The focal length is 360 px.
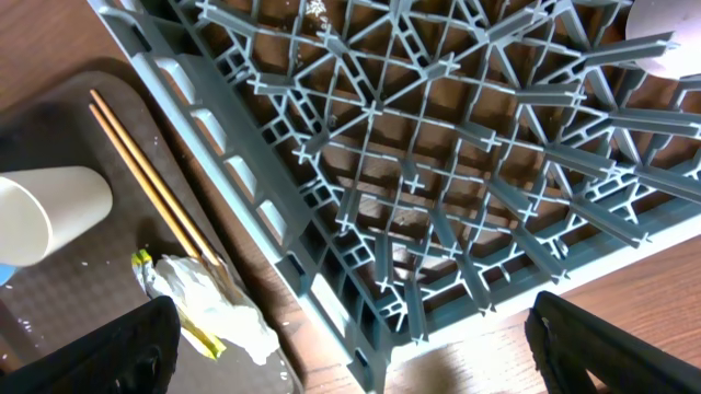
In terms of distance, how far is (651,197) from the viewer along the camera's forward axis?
305 mm

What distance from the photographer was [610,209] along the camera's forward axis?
0.299 meters

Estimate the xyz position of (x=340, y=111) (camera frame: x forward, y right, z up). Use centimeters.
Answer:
(30.5, -0.6, 7.2)

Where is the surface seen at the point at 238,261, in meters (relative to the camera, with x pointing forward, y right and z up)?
(0.362, -0.111, -0.067)

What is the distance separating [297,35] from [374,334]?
0.269 m

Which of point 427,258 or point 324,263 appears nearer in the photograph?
point 324,263

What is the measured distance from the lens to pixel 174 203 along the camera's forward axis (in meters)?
0.342

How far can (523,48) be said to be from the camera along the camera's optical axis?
0.911ft

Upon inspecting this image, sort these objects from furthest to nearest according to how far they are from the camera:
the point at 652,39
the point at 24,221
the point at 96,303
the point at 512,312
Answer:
1. the point at 96,303
2. the point at 512,312
3. the point at 24,221
4. the point at 652,39

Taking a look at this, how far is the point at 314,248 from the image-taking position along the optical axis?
30.6 cm

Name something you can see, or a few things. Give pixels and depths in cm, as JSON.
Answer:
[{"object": "dishwasher rack", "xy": [460, 164], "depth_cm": 31.1}]

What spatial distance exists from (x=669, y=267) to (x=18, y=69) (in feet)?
2.065

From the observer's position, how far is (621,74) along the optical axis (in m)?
0.280

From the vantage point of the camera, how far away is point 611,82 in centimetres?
28.2

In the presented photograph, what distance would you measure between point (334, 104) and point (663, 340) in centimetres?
38.8

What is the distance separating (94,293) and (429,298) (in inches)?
14.20

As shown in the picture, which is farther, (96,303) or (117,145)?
(96,303)

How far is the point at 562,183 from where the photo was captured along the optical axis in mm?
300
